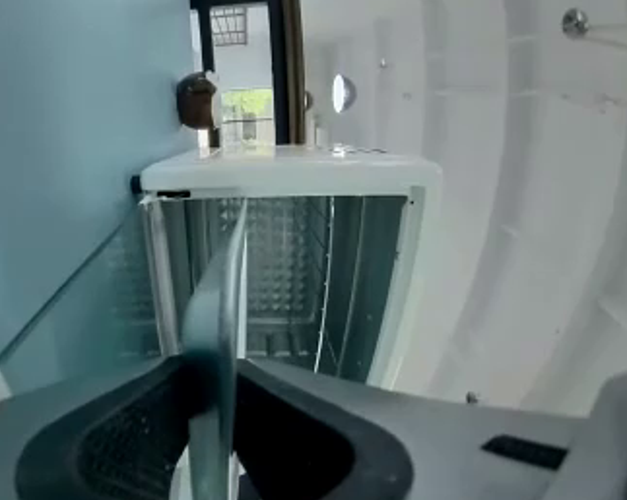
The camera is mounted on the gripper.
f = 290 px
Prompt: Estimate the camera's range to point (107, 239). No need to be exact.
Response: 183 mm

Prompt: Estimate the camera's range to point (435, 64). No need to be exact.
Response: 3542 mm

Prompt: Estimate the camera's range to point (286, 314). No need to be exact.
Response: 582 mm

